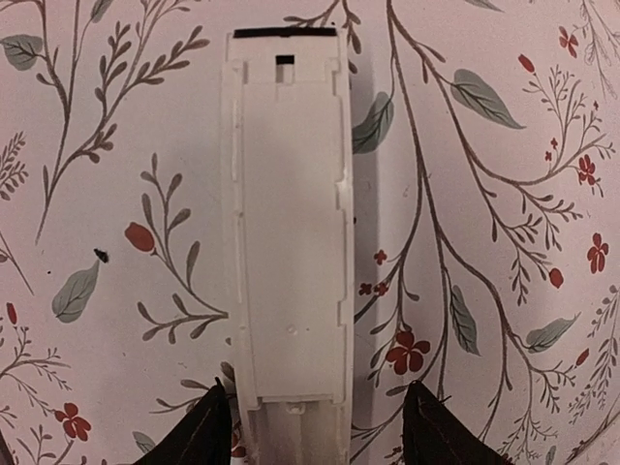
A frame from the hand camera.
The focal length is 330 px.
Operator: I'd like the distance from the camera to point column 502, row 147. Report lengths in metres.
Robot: 0.097 metres
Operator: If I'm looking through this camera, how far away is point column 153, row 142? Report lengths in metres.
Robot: 0.089 metres
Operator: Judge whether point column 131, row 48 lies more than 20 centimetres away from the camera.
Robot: No
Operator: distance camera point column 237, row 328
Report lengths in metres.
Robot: 0.073 metres
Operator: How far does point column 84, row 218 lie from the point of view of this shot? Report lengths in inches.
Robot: 3.5 inches
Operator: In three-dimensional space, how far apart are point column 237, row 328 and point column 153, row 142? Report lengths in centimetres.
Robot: 5.9 centimetres
